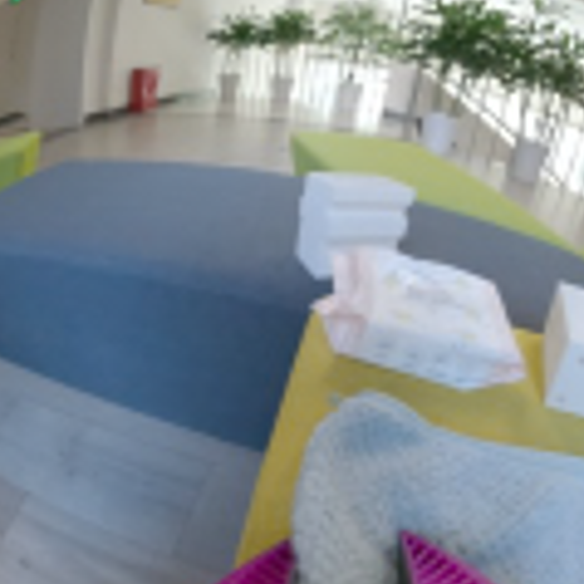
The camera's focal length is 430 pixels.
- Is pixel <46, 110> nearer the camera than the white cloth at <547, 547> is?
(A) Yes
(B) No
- (B)
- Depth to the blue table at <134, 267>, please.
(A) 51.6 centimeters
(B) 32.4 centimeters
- (A)
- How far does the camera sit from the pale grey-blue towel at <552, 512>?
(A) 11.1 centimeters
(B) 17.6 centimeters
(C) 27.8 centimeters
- (B)
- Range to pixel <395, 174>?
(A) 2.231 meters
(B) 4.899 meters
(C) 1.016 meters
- (C)
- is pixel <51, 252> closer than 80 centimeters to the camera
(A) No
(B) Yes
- (B)
